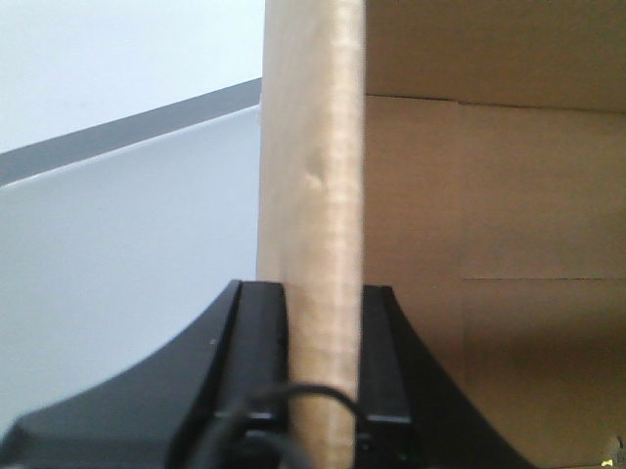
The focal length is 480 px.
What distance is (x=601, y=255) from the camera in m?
0.37

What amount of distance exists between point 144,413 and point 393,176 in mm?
314

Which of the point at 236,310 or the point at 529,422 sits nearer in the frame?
the point at 236,310

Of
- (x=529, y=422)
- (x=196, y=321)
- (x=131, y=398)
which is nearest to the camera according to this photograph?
(x=131, y=398)

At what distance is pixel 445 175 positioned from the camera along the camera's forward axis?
14.18 inches

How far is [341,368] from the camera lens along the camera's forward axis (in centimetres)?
8.0

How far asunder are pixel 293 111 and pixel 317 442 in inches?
2.93

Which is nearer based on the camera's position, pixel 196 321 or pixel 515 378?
pixel 196 321

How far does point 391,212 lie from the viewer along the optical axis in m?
0.36

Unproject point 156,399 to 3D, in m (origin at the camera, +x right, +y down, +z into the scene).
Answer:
(-0.020, 0.025, 0.065)

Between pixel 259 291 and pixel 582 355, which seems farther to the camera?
pixel 582 355

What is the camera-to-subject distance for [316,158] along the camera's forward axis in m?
0.09

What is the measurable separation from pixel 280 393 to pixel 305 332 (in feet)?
0.04

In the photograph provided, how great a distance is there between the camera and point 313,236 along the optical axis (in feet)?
0.29

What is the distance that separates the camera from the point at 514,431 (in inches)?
12.94

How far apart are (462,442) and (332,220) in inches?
1.55

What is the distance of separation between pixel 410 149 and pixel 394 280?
0.10 meters

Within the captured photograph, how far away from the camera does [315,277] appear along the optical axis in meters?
0.09

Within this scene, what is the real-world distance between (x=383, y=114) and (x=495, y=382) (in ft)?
0.68

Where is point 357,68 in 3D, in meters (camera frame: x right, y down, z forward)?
(0.011, -0.028, 0.093)

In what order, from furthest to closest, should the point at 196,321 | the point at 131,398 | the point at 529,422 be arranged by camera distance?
the point at 529,422, the point at 196,321, the point at 131,398

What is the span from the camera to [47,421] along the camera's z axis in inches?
2.27

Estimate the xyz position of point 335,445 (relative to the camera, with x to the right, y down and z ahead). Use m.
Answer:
(0.005, 0.034, 0.072)
